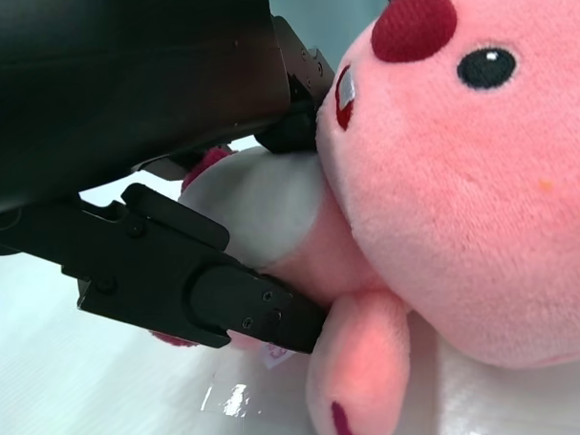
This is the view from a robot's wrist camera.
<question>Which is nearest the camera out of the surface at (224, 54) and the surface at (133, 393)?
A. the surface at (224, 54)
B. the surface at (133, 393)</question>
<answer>A. the surface at (224, 54)</answer>
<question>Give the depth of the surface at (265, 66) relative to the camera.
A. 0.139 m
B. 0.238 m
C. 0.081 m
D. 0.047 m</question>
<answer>C. 0.081 m</answer>
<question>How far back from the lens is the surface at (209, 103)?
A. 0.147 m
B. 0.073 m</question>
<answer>B. 0.073 m</answer>
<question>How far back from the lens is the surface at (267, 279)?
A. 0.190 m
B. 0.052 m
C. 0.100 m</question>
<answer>C. 0.100 m</answer>
